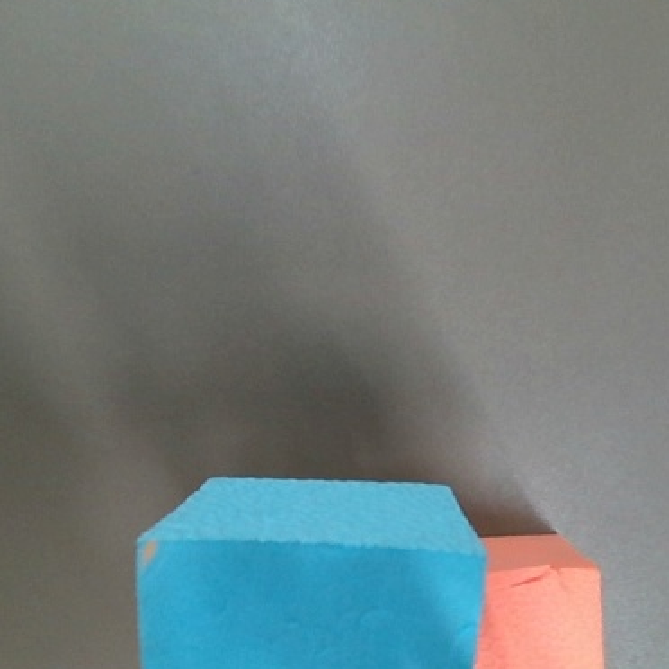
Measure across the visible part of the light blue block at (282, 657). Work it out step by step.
Real size ≈ 5.4 cm
Opposite edges: (142, 657), (473, 657)
Size in the image = 473 - 142 = 331 px
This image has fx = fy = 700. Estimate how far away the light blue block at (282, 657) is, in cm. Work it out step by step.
Depth = focal length * real size / size in the image = 700 * 5.4 / 331 = 11.4 cm
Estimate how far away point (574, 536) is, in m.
0.26
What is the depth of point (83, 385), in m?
0.28
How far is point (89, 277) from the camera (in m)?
0.28
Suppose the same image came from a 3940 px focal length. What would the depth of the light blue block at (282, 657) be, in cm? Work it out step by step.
Depth = focal length * real size / size in the image = 3940 * 5.4 / 331 = 64.3 cm
